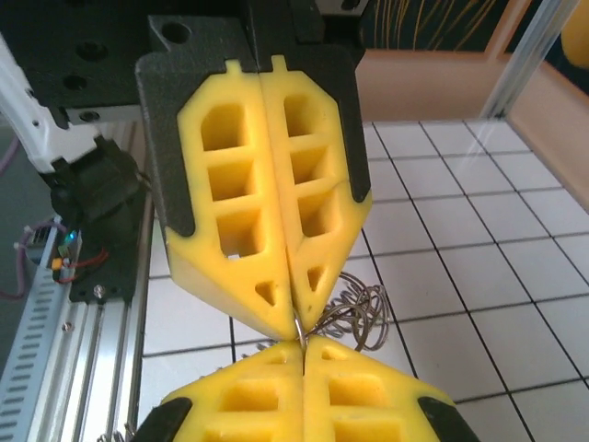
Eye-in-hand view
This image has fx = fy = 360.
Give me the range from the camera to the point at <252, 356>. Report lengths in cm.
Looks like 8.0 cm.
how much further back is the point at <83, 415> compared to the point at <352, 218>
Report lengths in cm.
26.4 cm more distance.
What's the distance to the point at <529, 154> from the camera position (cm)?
70.3 cm from the camera.
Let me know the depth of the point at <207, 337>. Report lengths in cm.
Depth: 41.6 cm.
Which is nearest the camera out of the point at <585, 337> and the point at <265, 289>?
Looks like the point at <265, 289>.
